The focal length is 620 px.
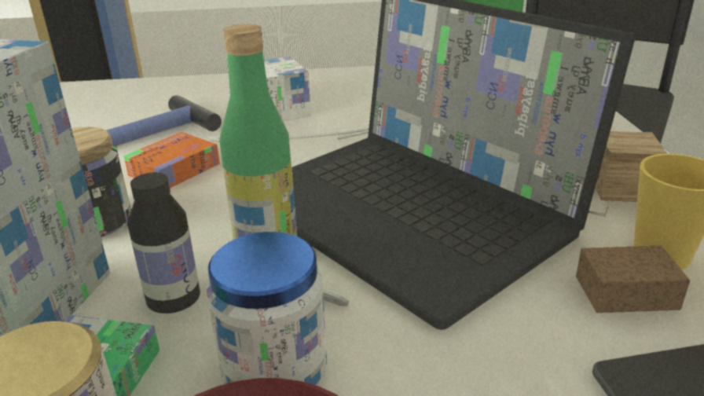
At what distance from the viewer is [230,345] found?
424mm

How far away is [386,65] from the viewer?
77.9cm

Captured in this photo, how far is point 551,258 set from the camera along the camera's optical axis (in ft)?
1.972

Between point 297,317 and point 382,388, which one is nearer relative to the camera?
point 297,317

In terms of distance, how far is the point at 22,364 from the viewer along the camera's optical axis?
33.9 cm

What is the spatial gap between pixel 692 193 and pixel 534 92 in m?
0.180

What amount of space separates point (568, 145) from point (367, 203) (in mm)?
217

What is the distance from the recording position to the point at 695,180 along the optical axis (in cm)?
58.3

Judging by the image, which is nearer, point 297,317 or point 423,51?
point 297,317

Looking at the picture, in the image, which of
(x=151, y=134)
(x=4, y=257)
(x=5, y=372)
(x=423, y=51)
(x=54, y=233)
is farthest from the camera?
(x=151, y=134)

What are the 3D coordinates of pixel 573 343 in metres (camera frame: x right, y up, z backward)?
(0.180, -0.118, -0.499)

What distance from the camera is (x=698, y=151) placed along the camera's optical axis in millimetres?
2392

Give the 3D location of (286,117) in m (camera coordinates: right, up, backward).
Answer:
(-0.098, 0.120, -0.919)

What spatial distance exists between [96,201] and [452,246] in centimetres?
36.3

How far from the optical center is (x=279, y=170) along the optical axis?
0.525 meters

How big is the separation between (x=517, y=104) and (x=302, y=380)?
373 millimetres

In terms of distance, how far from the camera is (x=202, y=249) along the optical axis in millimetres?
629
